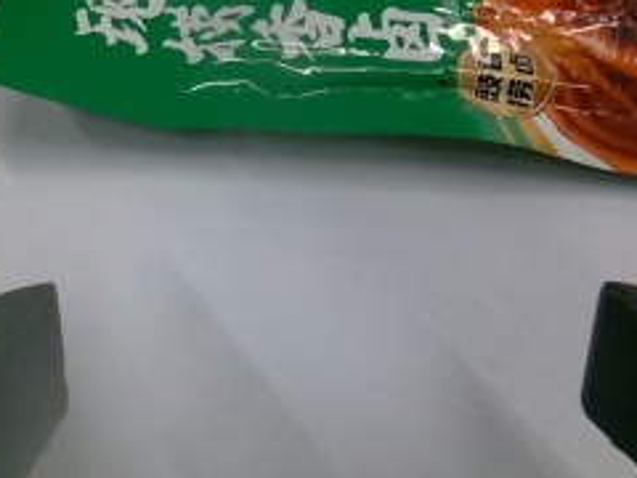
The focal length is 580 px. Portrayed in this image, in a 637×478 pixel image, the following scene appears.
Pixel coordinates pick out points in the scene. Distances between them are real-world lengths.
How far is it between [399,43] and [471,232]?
0.06m

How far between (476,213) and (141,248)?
0.270 feet

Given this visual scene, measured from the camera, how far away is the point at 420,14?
16.5 cm

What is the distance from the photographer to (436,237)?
143mm

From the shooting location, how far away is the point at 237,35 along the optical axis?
15.9 centimetres

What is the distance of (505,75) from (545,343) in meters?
0.07

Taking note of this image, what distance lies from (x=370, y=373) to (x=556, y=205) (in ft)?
0.21

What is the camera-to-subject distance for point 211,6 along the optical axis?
0.535ft

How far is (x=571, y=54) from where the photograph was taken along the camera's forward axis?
0.533 ft

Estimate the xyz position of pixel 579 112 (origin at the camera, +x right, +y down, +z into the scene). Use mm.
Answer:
(67, -32, 158)

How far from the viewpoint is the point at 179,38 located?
15.7 cm

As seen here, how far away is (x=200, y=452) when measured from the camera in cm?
11.3

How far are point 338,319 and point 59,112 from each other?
97mm

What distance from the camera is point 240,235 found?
0.459ft

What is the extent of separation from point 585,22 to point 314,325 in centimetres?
11.6

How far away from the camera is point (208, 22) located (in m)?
0.16

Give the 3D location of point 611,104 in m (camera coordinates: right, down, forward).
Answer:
(0.076, -0.035, 0.159)

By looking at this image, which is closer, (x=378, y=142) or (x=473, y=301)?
(x=473, y=301)

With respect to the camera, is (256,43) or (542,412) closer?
(542,412)

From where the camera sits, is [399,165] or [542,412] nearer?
[542,412]

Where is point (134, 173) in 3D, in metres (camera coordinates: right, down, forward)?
(-0.048, -0.017, 0.147)
